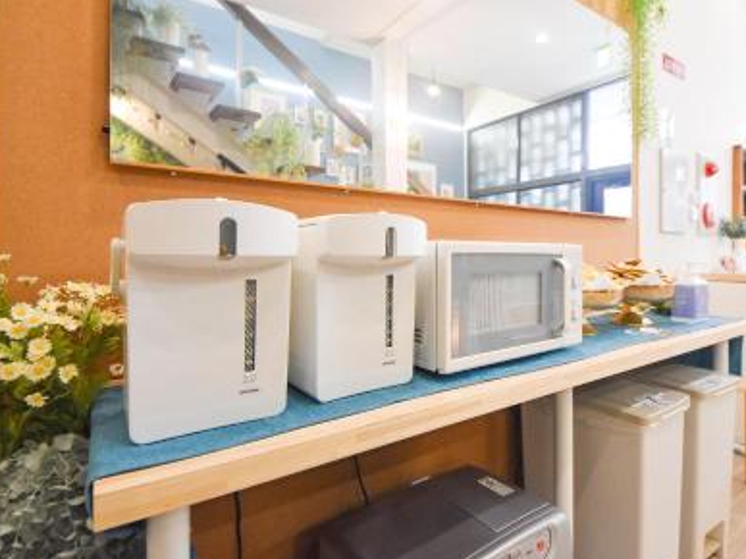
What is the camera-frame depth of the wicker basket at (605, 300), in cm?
141.5
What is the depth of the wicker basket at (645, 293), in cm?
163.5
